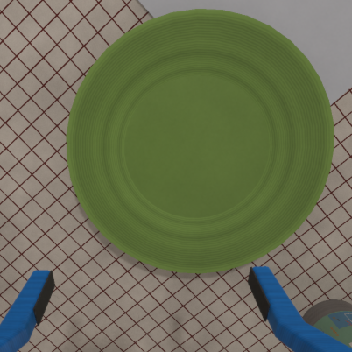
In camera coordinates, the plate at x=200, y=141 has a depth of 23.2 cm.
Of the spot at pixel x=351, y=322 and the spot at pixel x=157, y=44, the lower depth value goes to the spot at pixel x=157, y=44.
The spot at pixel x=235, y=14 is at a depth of 19.1 cm.
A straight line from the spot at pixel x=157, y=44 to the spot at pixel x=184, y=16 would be 3.1 cm long.
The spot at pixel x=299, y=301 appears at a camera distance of 29.5 cm.
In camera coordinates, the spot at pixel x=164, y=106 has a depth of 22.0 cm.
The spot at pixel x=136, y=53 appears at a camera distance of 19.6 cm.
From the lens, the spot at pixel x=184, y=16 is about 18.8 cm away.
